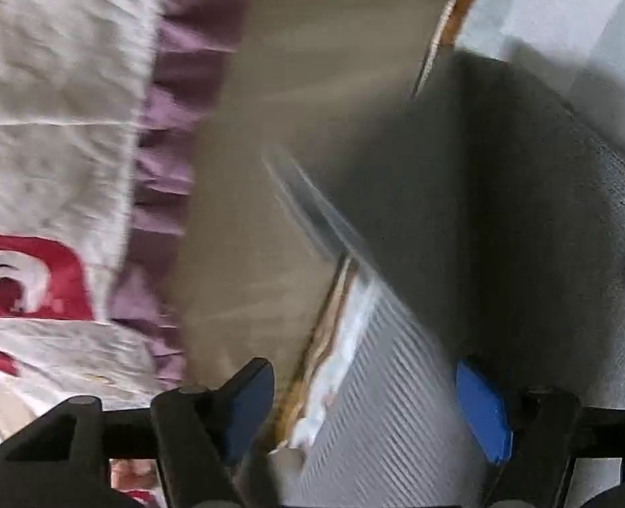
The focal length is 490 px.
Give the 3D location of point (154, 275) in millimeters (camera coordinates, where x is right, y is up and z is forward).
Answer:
(-135, -18, 411)

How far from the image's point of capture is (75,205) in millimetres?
366

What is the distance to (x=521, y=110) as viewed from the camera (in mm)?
210

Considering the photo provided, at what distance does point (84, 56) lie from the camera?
0.262m

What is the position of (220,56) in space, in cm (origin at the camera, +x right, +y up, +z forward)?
(-6.0, 12.4, 29.5)

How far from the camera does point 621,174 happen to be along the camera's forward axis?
166 millimetres

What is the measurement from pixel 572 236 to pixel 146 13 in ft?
0.794

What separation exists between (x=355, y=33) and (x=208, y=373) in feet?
1.715

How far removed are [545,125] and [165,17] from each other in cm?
20.5

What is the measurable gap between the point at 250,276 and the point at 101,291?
165 mm

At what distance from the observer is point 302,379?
2.343ft

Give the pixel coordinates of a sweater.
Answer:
(391, 434)

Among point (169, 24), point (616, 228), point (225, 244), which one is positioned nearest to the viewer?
point (616, 228)

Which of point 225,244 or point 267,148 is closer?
point 267,148

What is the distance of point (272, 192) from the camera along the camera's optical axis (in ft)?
1.396

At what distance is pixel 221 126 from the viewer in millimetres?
354

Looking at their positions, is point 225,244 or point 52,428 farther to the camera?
point 225,244

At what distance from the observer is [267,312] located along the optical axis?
0.586 metres
